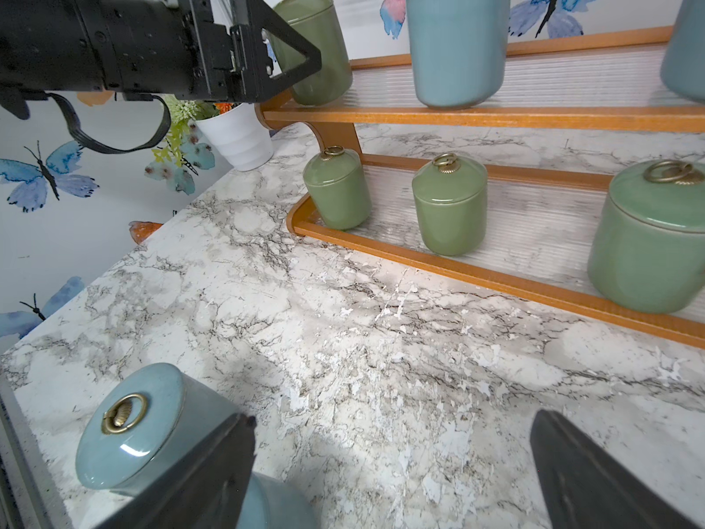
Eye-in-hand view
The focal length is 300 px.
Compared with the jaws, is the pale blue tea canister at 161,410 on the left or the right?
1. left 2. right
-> 1
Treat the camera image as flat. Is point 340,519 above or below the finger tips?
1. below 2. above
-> 1
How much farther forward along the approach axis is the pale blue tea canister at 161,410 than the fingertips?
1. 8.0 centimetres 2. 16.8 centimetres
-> 1
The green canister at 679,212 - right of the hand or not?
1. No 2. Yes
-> 2
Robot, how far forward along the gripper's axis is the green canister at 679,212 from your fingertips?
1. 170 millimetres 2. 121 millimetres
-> 2
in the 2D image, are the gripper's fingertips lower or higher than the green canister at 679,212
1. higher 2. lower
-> 2
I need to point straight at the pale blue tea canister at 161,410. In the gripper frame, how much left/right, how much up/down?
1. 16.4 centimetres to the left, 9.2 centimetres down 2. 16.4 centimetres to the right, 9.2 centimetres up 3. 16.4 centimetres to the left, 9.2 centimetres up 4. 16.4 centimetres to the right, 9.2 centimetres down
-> 1
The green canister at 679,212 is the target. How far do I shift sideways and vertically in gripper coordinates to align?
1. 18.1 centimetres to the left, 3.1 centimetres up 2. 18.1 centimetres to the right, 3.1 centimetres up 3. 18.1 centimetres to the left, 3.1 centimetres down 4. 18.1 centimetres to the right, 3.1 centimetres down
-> 2
